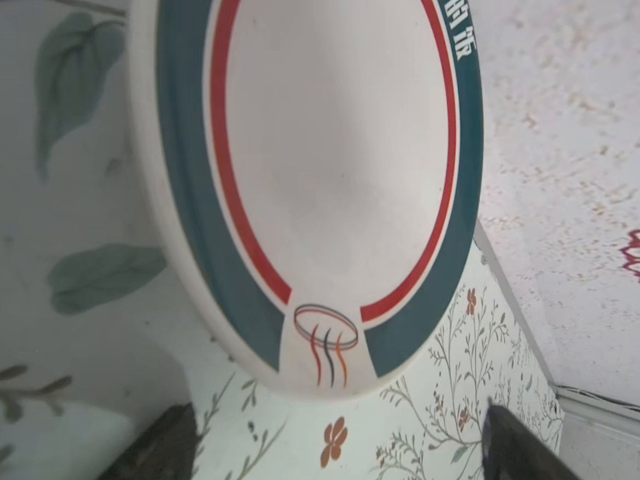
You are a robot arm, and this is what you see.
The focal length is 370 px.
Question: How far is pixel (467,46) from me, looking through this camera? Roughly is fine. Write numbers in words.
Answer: Eighteen centimetres.

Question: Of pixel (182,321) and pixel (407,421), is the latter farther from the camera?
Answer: Yep.

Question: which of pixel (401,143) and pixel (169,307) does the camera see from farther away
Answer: Pixel (401,143).

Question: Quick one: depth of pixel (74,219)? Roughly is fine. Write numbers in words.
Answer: Eight centimetres.

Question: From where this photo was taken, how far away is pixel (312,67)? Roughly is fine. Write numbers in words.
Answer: Twelve centimetres.

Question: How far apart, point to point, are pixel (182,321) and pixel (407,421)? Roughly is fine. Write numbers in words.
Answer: Fourteen centimetres.

